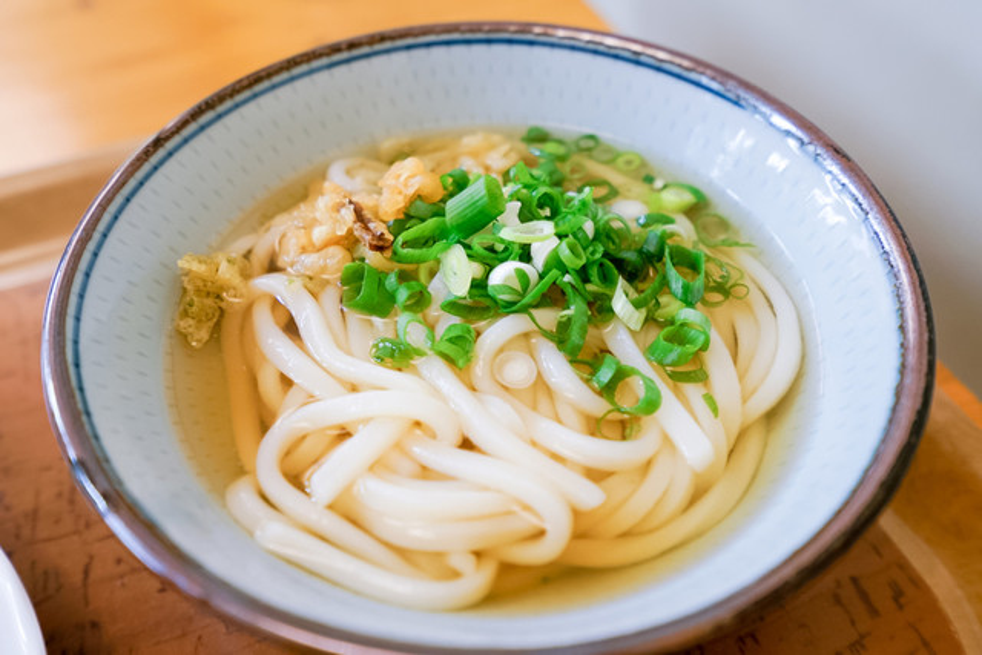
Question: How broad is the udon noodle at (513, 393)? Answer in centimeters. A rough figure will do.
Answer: The span of the udon noodle at (513, 393) from edge to edge is 12 centimetres.

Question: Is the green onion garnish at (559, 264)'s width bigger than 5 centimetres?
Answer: Yes

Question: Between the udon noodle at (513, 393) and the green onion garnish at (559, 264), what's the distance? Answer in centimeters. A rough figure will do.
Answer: The straight-line distance between the udon noodle at (513, 393) and the green onion garnish at (559, 264) is 3 centimetres.

